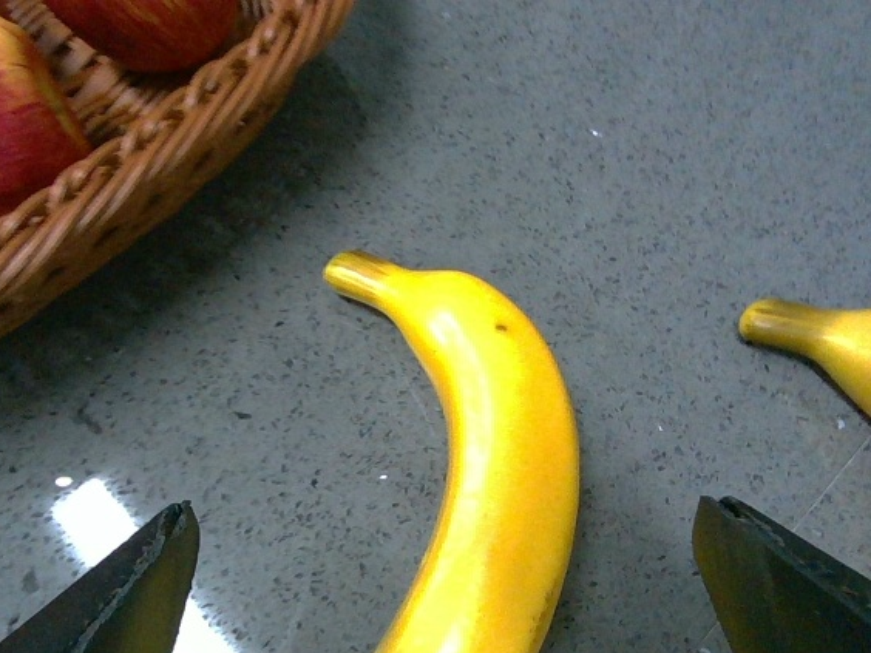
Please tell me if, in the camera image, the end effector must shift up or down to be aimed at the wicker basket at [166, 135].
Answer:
up
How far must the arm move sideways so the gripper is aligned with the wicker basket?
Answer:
left by 6.8 cm
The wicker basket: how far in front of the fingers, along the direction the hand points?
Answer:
10.9 cm
